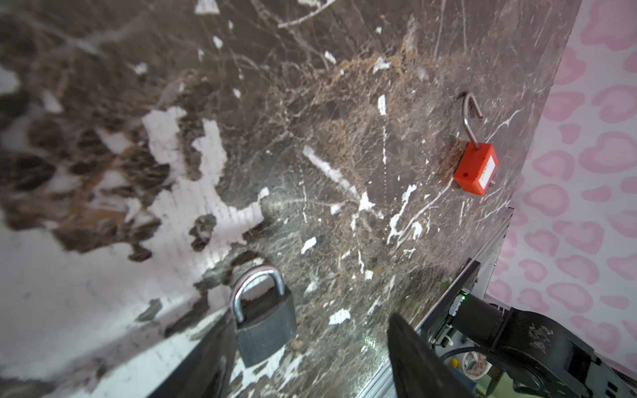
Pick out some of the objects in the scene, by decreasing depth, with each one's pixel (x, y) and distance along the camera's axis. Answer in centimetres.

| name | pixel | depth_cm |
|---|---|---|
| red padlock | [477, 166] | 21.6 |
| gray metal padlock | [265, 323] | 10.7 |

